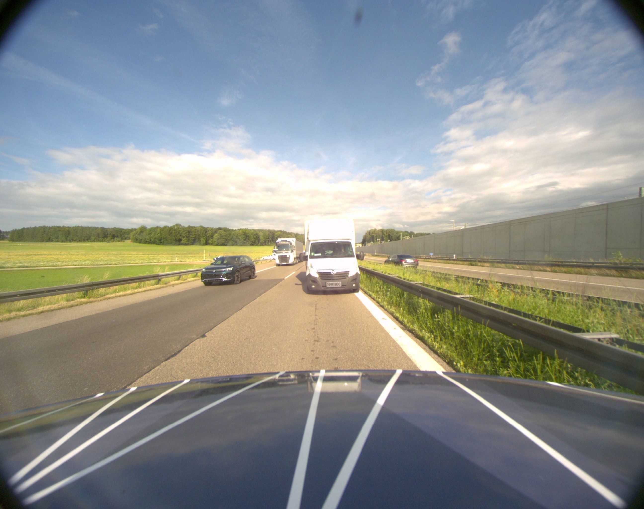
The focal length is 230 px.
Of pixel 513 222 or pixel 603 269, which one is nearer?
pixel 603 269

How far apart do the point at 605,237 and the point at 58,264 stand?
314 ft

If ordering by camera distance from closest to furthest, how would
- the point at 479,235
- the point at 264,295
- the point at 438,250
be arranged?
the point at 264,295 < the point at 479,235 < the point at 438,250

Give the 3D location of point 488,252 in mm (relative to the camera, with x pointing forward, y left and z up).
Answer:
(34069, -24857, 659)

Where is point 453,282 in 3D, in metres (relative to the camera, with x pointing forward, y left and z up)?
(7.54, -4.33, -0.84)

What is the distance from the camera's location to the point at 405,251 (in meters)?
68.4

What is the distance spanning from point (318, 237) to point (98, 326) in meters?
7.09

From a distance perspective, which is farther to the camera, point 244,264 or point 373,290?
point 244,264

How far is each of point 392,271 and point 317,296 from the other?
420 centimetres

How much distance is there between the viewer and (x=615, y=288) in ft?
33.6

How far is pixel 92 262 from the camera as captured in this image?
60121mm

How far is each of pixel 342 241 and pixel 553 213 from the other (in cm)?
2852

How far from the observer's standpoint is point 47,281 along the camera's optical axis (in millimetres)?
29243

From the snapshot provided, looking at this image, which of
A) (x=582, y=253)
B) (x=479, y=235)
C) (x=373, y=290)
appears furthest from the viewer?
(x=479, y=235)

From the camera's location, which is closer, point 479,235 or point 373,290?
point 373,290

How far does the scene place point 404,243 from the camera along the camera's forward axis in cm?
6874

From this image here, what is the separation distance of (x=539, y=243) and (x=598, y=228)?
5690mm

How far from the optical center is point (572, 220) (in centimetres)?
2255

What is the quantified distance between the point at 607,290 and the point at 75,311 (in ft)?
67.6

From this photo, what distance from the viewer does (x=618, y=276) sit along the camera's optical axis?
46.8 feet

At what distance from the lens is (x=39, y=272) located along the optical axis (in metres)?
40.7

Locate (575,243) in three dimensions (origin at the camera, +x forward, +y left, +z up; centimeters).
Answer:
(2234, -2488, 137)

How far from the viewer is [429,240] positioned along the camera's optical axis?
5269 centimetres
